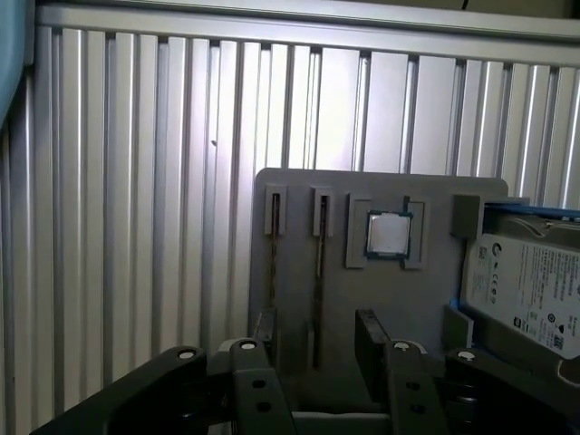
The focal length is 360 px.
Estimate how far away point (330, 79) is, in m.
0.284
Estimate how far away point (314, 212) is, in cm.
26.8
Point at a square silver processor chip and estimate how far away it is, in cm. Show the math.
Position in the image: (390, 228)
Edge pixels: (386, 257), (390, 213)
Apparent span = sqrt((390 - 386)^2 + (257 - 213)^2) = 44 px
Physical span: about 3.5 cm
Distance from the camera = focal length * physical span / apparent span = 360 * 3.5 / 44 = 28.6 cm
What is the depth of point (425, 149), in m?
0.292
